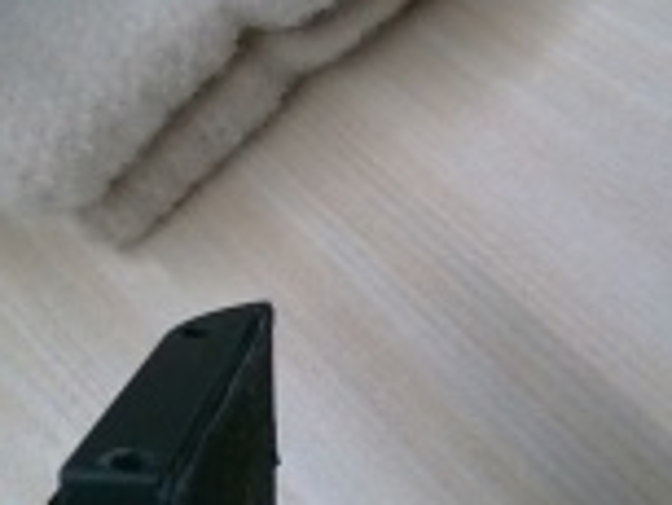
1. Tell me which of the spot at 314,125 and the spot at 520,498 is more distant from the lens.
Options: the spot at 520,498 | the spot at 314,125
the spot at 314,125
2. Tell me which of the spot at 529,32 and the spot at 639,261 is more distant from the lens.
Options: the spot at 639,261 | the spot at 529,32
the spot at 529,32
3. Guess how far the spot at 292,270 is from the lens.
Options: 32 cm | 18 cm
18 cm
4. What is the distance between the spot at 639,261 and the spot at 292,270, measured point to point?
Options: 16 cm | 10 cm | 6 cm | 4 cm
6 cm
